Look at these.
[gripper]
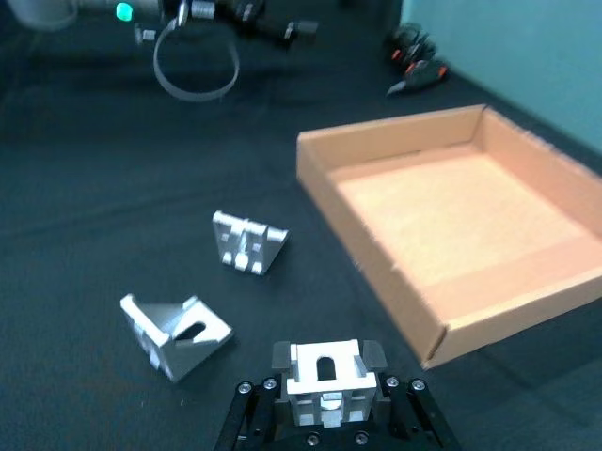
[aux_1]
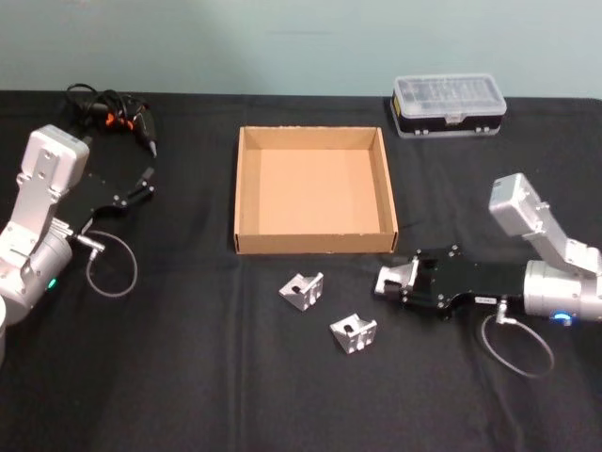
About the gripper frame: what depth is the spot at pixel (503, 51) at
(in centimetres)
78.7 cm
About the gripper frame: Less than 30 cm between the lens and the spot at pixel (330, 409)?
yes
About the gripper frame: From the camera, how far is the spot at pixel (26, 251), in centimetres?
25.6 cm
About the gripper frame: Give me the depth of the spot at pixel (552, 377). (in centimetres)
20.5 cm
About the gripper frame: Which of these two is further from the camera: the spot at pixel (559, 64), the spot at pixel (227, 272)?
the spot at pixel (559, 64)
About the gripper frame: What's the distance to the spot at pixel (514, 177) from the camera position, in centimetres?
34.8 cm
